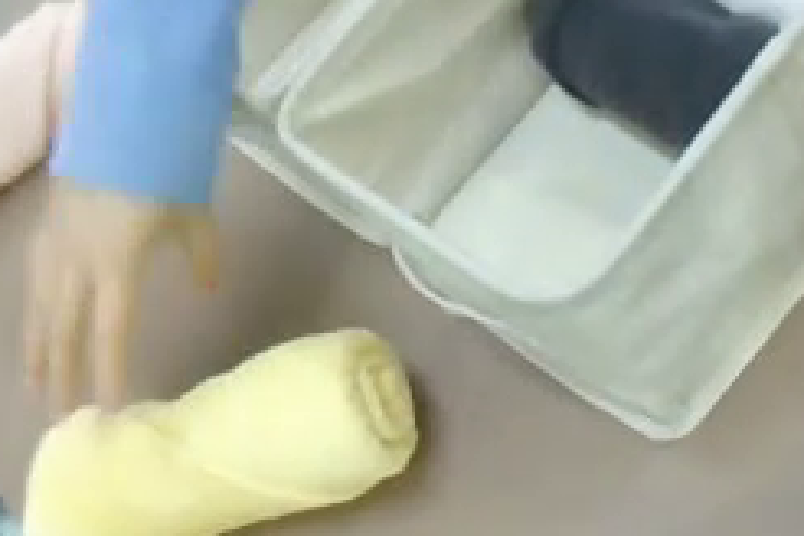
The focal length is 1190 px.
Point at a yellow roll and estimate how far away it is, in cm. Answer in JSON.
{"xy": [295, 433], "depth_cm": 56.9}
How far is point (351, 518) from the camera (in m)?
0.622
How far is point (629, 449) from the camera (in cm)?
57.2
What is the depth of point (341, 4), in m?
0.790
